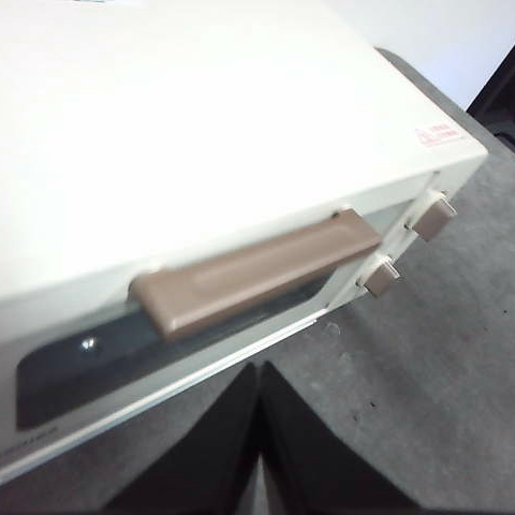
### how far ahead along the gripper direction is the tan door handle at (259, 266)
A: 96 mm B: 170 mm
A

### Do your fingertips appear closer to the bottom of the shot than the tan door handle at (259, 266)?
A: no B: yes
B

